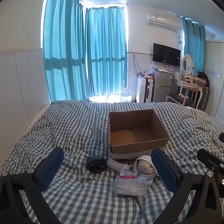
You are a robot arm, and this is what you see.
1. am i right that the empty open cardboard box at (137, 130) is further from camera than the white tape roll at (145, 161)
Yes.
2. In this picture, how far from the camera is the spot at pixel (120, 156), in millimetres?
349 millimetres.
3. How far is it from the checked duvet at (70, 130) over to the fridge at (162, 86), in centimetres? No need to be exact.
205 centimetres.
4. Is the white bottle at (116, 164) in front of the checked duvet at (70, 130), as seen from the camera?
Yes.
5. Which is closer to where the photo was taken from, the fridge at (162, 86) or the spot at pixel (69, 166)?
The spot at pixel (69, 166).
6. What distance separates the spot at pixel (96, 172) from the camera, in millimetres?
323 millimetres.
